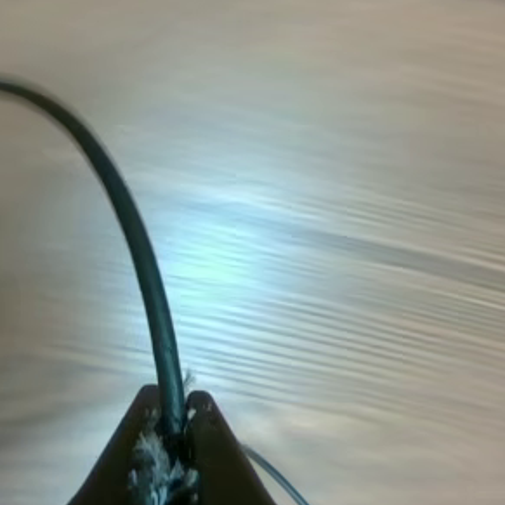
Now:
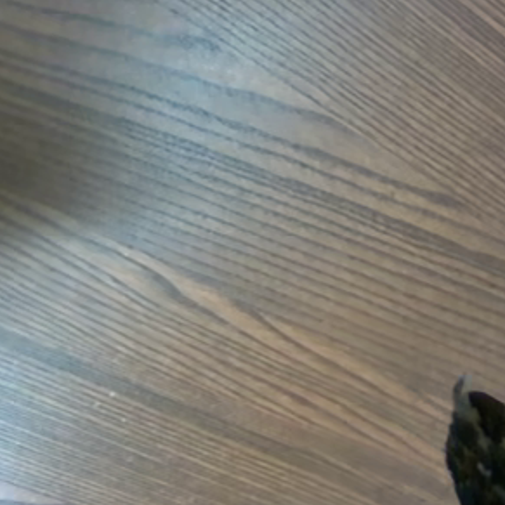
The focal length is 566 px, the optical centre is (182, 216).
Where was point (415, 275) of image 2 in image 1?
out of view
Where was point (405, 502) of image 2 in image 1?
out of view
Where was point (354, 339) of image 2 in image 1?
out of view
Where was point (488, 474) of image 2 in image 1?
on the gripper
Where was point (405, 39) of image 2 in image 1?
[464, 325]
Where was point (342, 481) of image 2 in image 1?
out of view
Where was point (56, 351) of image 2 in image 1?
out of view
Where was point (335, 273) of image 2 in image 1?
out of view
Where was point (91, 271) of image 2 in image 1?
out of view
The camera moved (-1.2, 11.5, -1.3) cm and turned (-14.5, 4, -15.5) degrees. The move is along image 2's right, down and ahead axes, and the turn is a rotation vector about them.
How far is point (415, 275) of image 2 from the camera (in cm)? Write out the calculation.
Match in image 1: out of view, so can't triangulate
Estimated depth ~ 35.8 cm
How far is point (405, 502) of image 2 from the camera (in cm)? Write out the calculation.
Match in image 1: out of view, so can't triangulate
Estimated depth ~ 40.6 cm
